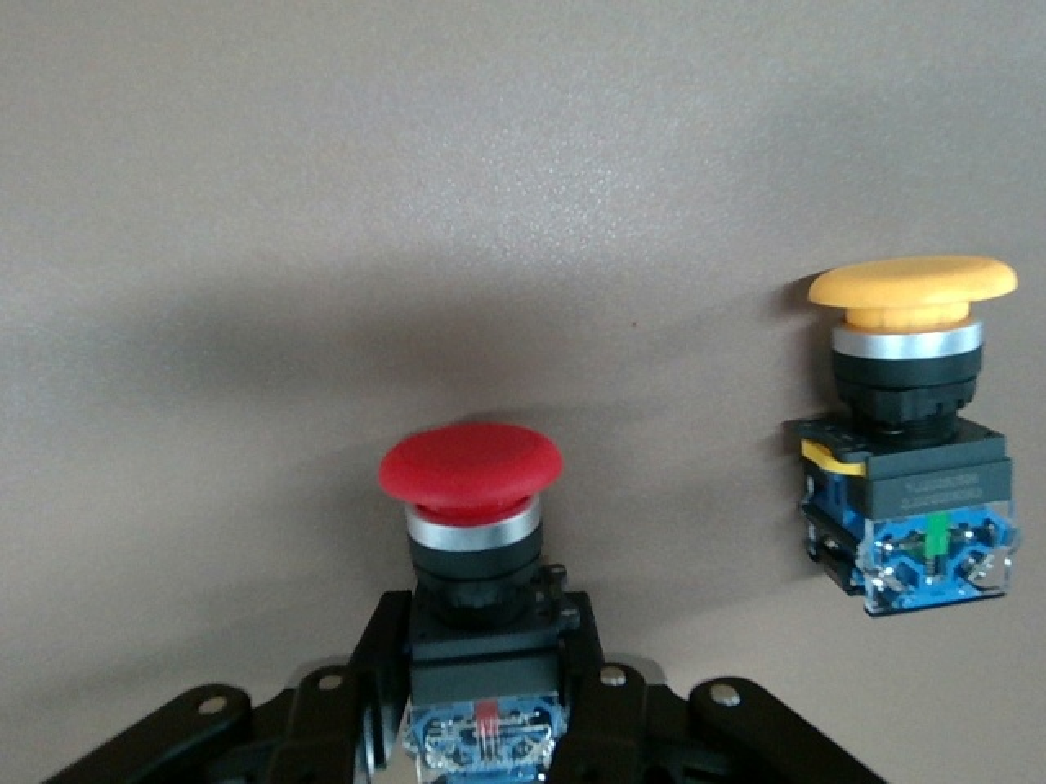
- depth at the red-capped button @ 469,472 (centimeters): 12.3
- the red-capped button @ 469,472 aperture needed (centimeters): 3.6
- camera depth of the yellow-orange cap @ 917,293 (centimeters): 12.5
